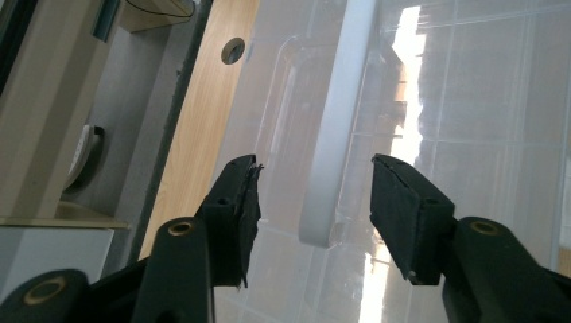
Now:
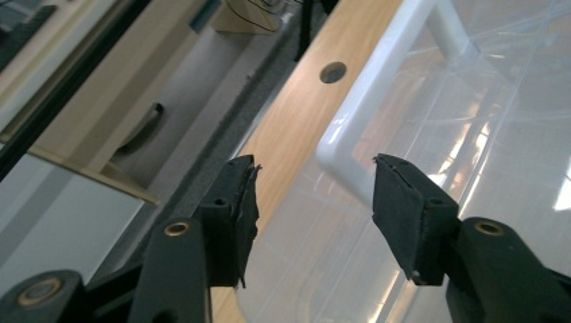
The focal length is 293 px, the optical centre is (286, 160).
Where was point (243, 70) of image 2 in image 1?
[171, 66]
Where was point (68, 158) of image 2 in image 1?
[10, 215]
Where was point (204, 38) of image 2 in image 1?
[118, 44]
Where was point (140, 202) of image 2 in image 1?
[110, 232]
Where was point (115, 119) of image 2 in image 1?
[48, 158]
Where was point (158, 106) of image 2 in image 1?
[96, 130]
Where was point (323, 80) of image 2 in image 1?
[226, 60]
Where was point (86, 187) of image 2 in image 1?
[44, 237]
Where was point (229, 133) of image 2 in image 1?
hidden
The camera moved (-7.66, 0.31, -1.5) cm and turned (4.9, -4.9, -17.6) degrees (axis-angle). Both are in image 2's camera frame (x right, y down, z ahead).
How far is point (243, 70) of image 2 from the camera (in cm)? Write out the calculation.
Match in image 1: (171, 66)
Lens distortion: small
Corrected for the turn = (171, 66) rotated by (-4.9, 4.9, 17.6) degrees = (229, 70)
Shift in x = 229 - 243 = -14 px
Pixels from centre = 229 - 286 = -57 px
Depth = (focal length · move right - pixels from centre · move ahead) / shift = (293 · (-7.66) - (-57) · (-1.5)) / (-14) = (-2244.38 - 85.5) / (-14) = -2329.88 / (-14) = 166.4 cm
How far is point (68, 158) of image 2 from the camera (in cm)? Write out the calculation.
Match in image 1: (10, 215)
Lens distortion: small
Corrected for the turn = (10, 215) rotated by (-4.9, 4.9, 17.6) degrees = (45, 159)
Shift in x = 45 - 68 = -23 px
Pixels from centre = 45 - 286 = -241 px
Depth = (focal length · move right - pixels from centre · move ahead) / shift = (293 · (-7.66) - (-241) · (-1.5)) / (-23) = (-2244.38 - 361.5) / (-23) = -2605.88 / (-23) = 113.3 cm
